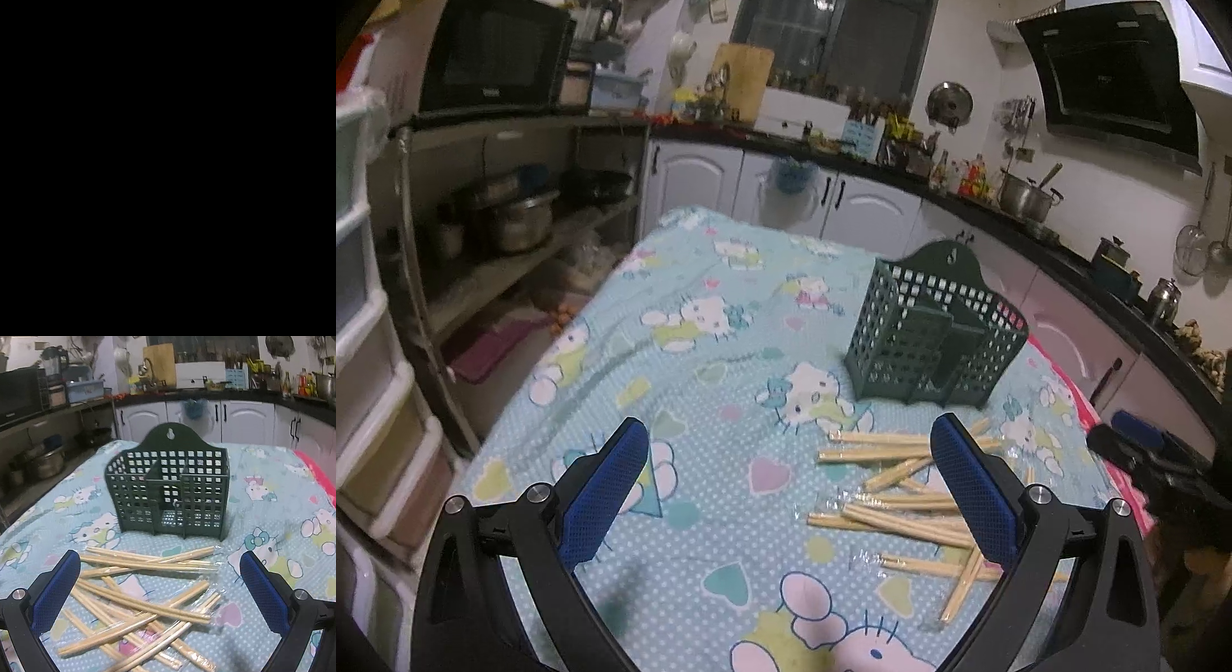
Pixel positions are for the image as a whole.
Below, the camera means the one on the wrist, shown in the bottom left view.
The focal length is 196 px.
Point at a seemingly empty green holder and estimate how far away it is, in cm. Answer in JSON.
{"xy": [168, 493], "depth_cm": 31.1}
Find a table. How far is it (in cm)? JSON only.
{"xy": [274, 512], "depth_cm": 31.5}
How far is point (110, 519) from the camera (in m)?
0.362
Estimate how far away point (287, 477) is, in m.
0.416
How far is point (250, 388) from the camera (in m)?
1.488
